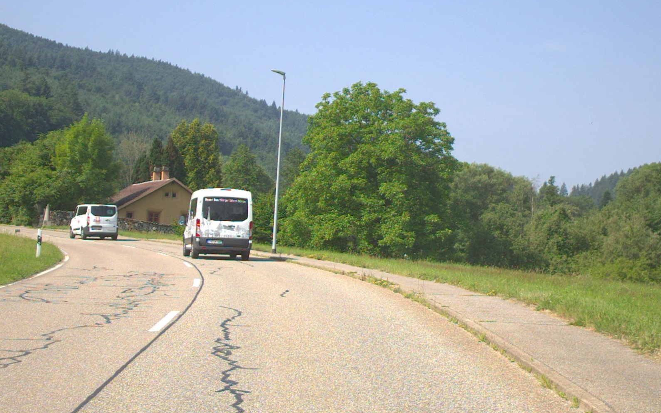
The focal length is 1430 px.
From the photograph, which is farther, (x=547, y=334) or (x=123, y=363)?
(x=547, y=334)

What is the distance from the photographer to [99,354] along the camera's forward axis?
569 inches

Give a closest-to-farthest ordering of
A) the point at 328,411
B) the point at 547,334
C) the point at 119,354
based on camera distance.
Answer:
the point at 328,411, the point at 119,354, the point at 547,334

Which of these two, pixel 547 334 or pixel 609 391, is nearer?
pixel 609 391

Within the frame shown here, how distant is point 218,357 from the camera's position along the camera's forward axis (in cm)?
1427

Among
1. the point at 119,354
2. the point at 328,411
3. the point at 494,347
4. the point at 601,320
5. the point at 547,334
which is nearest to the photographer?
the point at 328,411

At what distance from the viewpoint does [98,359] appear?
1400 centimetres

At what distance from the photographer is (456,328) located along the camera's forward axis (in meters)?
18.2

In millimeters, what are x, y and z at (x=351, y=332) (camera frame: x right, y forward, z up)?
(259, 17366, -1530)

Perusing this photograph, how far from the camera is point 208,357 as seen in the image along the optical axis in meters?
14.2

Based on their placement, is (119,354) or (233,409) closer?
(233,409)

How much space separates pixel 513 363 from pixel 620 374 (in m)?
1.63

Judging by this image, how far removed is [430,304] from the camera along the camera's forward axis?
2312 centimetres

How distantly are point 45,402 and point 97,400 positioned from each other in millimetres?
419

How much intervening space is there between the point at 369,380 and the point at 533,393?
153cm

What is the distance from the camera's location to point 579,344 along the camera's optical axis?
15.4 metres

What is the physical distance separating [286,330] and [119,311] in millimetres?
3917

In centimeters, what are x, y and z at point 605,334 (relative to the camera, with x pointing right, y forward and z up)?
(324, 1685, -151)

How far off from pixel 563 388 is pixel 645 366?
2020 millimetres

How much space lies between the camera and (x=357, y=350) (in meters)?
15.3

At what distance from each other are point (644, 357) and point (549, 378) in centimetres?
232

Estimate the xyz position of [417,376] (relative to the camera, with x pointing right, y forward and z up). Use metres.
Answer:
(0.79, 12.81, -1.52)

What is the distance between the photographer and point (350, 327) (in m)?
18.1
